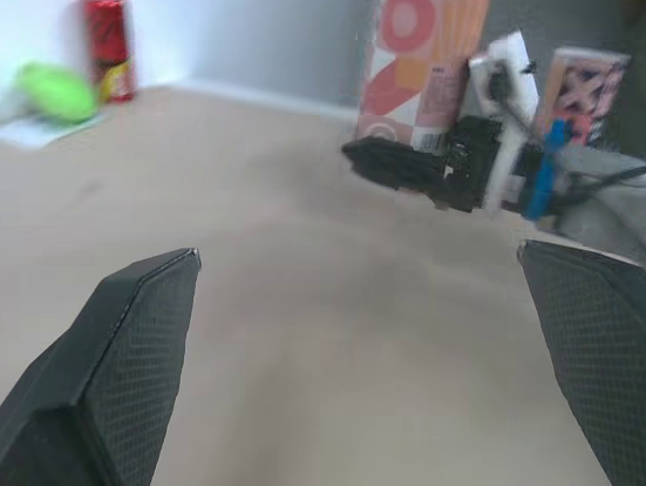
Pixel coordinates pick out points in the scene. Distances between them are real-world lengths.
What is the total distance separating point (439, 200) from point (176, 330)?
27.4 centimetres

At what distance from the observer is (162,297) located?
7.8cm

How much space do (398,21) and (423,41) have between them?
0.84 inches

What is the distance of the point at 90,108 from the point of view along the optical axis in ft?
2.007

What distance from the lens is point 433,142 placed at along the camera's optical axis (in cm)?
32.0

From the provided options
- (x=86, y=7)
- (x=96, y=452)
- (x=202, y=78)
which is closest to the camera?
(x=96, y=452)

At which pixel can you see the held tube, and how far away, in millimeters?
[427, 47], 296 millimeters

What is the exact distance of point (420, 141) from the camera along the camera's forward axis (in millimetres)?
320

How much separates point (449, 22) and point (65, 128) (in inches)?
19.95

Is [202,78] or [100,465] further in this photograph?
[202,78]

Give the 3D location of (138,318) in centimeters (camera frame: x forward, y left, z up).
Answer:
(6.9, 2.8, -1.1)

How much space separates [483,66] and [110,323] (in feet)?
0.947

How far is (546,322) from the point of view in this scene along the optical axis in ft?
0.297

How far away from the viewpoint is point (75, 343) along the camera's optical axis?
0.203 ft

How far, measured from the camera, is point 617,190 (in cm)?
28.3

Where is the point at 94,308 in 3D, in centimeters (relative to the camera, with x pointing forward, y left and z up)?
(6.8, 3.4, -1.0)

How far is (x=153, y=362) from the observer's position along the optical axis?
0.238 feet

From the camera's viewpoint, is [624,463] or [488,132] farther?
[488,132]
